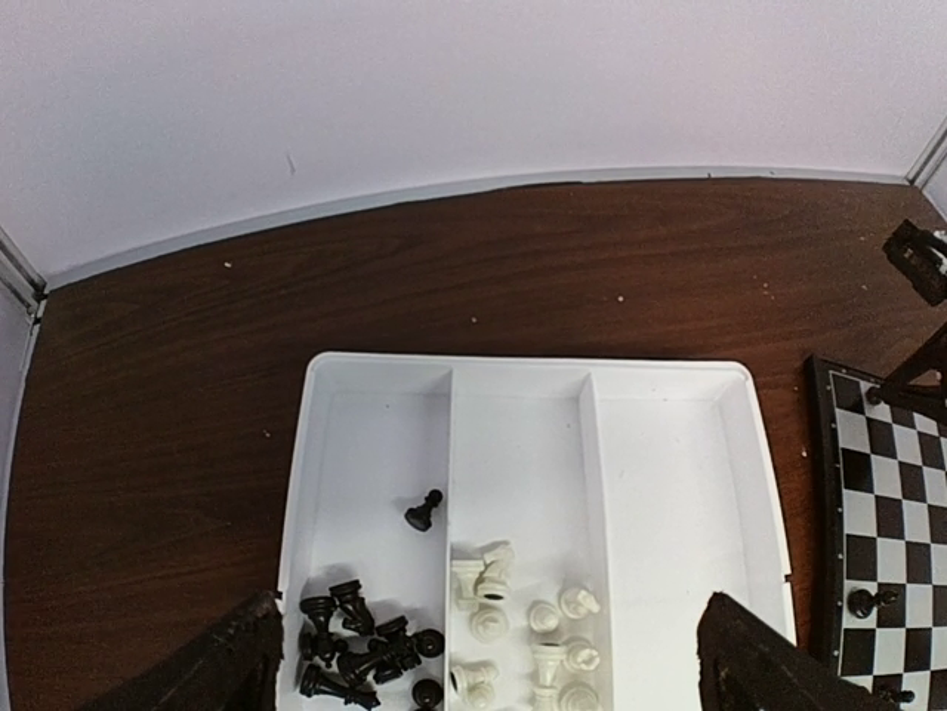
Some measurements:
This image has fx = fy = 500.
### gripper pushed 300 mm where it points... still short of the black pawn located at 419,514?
No

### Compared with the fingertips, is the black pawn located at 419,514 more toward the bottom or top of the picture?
Top

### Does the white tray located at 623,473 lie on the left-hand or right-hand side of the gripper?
Right

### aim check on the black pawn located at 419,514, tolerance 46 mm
No

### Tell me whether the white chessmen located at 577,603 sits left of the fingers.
No

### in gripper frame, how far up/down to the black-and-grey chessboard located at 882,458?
9.1 cm down

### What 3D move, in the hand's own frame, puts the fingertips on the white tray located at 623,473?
8.0 cm to the right, 9.0 cm down, 17.6 cm forward

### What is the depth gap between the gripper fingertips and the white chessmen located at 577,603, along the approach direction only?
Approximately 9.9 cm

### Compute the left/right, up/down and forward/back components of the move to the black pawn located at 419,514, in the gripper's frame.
3.9 cm to the left, 9.2 cm down, 14.2 cm forward

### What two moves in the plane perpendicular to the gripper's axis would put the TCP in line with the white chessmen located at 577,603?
4.4 cm to the right, 11.6 cm down

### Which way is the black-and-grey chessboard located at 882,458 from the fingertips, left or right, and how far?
29.1 cm to the right

